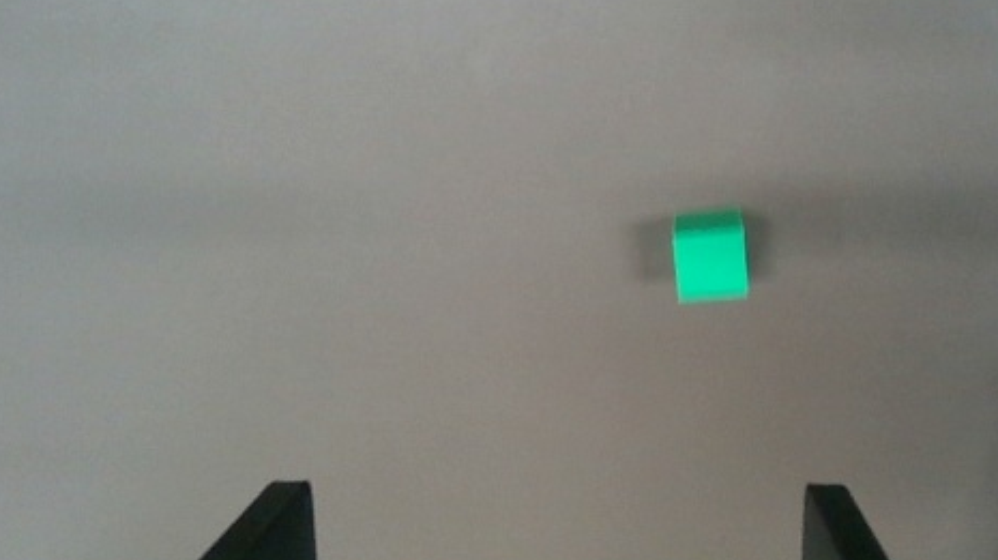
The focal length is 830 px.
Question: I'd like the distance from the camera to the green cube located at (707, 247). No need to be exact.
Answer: Around 42 centimetres

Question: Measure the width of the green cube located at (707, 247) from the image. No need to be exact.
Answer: Around 4 centimetres

